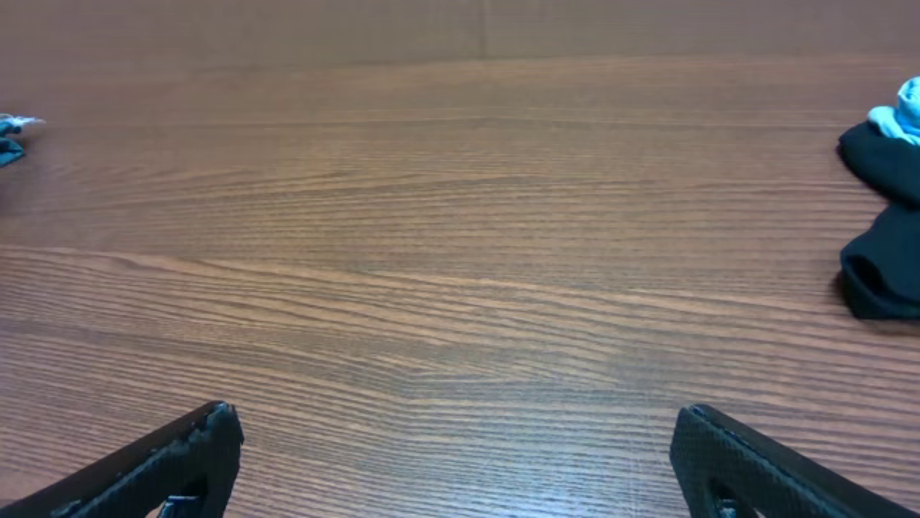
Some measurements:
Left or right: which way must the jaws travel to line up with the black cloth near (899,252)?
Right.
what's the forward distance to the black cloth near (899,252) from the fingertips along the gripper's pointing direction
Approx. 17.2 cm.
